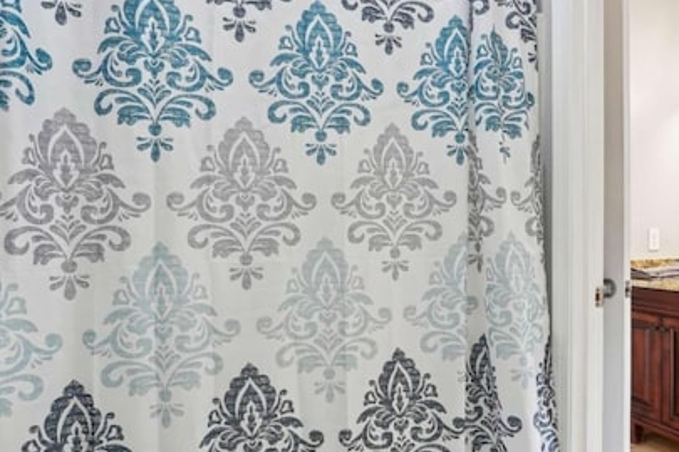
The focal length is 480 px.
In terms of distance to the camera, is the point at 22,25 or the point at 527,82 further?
the point at 527,82

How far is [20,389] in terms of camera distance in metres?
0.97

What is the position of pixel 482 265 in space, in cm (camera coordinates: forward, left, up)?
(123, -38, -10)

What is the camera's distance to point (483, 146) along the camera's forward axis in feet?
3.99

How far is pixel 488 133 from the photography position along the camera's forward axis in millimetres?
1211

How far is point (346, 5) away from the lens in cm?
118

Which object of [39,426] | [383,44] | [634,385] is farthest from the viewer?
[634,385]

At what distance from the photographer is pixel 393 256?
3.87 feet

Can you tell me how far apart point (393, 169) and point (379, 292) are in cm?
30

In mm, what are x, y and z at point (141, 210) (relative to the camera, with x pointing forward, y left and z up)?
(1049, 402, 30)

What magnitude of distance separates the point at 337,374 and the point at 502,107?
0.79m

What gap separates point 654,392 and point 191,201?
241cm

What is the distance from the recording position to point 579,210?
1.25 metres

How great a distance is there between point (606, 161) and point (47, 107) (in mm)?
1583

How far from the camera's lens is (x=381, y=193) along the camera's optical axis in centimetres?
118

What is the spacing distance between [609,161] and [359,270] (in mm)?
1008

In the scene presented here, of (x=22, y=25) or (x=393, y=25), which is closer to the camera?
(x=22, y=25)

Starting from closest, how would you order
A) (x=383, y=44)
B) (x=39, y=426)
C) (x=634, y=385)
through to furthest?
(x=39, y=426)
(x=383, y=44)
(x=634, y=385)

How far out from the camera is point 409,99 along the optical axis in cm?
120

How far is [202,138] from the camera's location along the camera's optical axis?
1.09 m

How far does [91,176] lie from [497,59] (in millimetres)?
993

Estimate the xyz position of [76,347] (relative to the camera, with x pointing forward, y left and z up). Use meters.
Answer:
(1.02, 0.52, -0.25)

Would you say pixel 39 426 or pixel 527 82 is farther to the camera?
pixel 527 82
